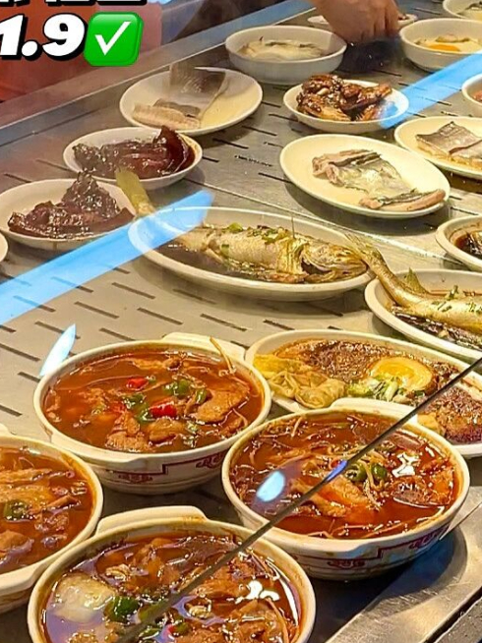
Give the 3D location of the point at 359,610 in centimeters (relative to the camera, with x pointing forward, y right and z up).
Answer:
(138, 13, -32)

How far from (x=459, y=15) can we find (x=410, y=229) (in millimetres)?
696

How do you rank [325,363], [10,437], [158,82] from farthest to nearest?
[158,82], [325,363], [10,437]

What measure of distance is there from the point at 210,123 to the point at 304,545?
2.09 feet

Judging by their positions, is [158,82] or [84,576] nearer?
[84,576]

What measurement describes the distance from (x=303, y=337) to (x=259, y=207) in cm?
24

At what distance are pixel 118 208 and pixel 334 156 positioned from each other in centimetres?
42

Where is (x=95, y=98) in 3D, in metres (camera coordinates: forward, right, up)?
(1.59, -0.18, 0.28)

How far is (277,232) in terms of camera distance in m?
1.44

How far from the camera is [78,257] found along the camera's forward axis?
1.28 metres

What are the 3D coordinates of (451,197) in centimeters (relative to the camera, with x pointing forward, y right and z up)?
(166, 28, 17)

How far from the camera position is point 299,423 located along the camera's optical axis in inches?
48.9

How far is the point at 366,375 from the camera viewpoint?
1334mm

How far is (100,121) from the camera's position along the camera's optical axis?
1.54 meters

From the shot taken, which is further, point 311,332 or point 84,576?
point 311,332

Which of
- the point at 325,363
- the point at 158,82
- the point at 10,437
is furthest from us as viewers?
the point at 158,82

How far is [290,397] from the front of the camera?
4.10 feet

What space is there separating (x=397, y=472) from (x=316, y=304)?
8.6 inches

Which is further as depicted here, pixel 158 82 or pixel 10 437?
pixel 158 82

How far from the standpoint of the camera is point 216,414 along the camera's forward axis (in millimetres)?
1221

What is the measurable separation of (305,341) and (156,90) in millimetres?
512

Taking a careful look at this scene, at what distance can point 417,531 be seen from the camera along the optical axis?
134 cm

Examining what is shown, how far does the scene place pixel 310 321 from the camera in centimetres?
136
